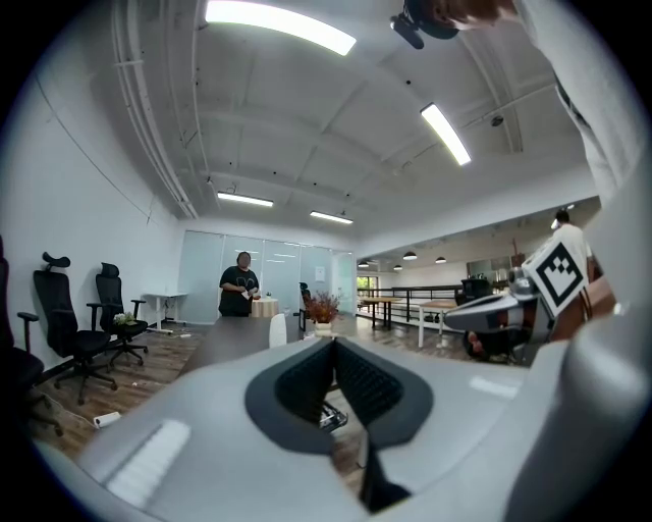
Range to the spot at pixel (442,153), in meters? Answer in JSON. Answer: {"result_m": 2.46}
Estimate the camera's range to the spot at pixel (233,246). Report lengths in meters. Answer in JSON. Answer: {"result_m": 3.66}
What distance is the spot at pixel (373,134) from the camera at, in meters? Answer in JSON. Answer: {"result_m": 2.37}
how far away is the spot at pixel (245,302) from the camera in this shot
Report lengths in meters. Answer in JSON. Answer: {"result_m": 2.03}
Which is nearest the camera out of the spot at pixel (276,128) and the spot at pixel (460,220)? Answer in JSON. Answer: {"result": "spot at pixel (276,128)"}
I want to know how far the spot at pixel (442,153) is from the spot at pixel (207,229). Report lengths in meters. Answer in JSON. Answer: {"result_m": 5.90}
